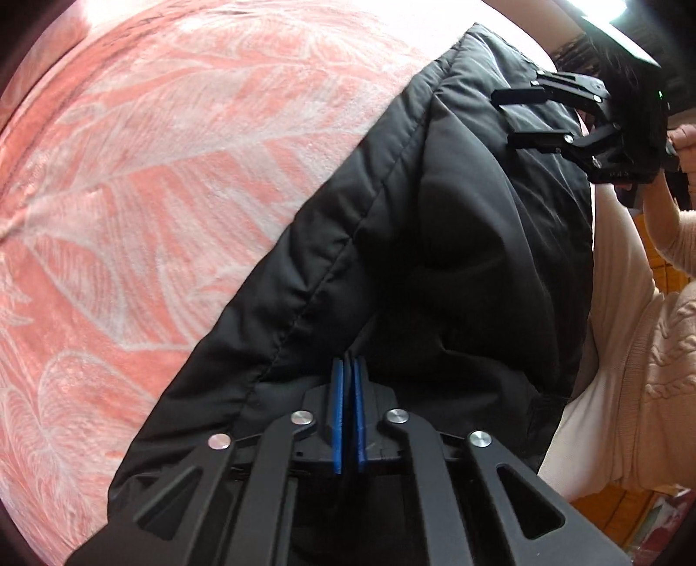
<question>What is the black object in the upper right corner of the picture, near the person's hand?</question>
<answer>It is another black gripper with two fingers, which the person seems to be holding.</answer>
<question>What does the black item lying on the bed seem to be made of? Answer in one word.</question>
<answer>Fabric</answer>
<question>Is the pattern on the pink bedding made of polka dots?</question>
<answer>No, it's a leaf pattern.</answer>
<question>What's the front-to-back distance from the pink blanket at (152,173) to the spot at (495,98), relative to the camera (metres)? No need to be exact.</question>
<answer>Around 0.05 metres</answer>
